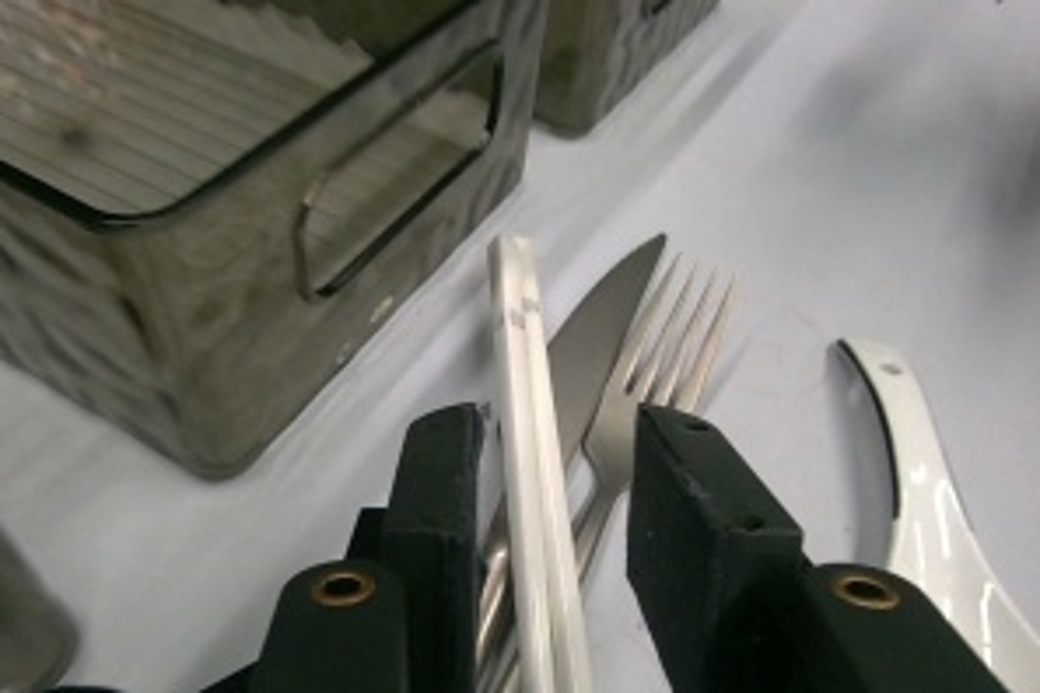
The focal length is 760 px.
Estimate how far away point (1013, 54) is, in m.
0.342
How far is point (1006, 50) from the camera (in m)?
0.344
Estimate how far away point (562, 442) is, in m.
0.191
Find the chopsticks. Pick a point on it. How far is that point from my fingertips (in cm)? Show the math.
Where the fingertips would meet: at (555, 470), depth ≈ 11.4 cm
Chopsticks: at (530, 404), depth ≈ 19.1 cm
Ahead = object depth − fingertip depth = 19.1 − 11.4 = 7.7 cm
Right of the fingertips ≈ 0.0 cm
Down from the fingertips ≈ -1.2 cm
Straight-line distance = √(ahead² + right² + down²) = √(7.7² + 0.0² + (-1.2)²) = 7.8 cm
